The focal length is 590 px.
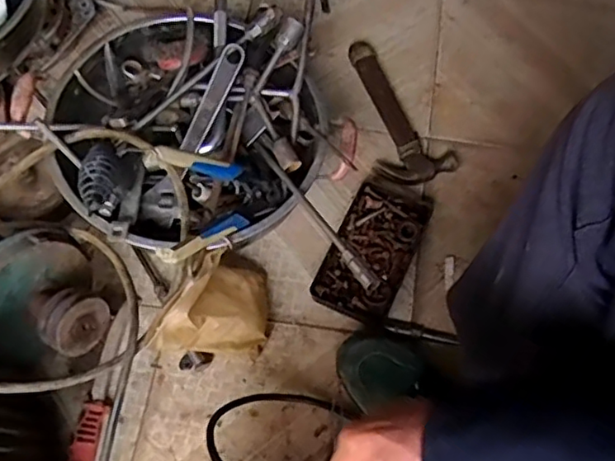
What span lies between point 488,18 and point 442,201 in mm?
397

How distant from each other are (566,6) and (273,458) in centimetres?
92.0

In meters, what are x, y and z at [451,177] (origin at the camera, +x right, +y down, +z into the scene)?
(0.211, -0.078, 0.860)

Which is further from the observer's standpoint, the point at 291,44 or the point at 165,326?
the point at 291,44

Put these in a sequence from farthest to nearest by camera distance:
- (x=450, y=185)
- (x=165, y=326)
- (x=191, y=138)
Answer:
(x=450, y=185)
(x=191, y=138)
(x=165, y=326)

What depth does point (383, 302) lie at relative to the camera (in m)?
0.758

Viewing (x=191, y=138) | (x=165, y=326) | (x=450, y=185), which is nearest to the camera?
(x=165, y=326)

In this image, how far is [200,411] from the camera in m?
0.737

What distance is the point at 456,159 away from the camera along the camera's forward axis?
0.848 meters

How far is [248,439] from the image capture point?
28.32 inches

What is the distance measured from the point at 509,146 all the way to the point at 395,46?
0.849 feet

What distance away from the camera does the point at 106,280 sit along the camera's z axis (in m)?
0.793

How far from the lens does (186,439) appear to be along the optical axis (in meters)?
0.727

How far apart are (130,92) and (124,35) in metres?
0.076

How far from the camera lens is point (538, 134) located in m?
0.907

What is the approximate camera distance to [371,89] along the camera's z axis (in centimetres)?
92.9

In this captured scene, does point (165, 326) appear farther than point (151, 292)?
No

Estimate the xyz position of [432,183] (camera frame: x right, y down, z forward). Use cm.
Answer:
(18.3, -6.9, 85.8)

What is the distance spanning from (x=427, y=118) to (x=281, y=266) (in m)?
0.333

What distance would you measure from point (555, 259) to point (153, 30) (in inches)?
24.29

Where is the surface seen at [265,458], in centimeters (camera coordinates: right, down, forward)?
(-5.0, 27.2, 71.1)

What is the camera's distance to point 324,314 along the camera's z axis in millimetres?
775
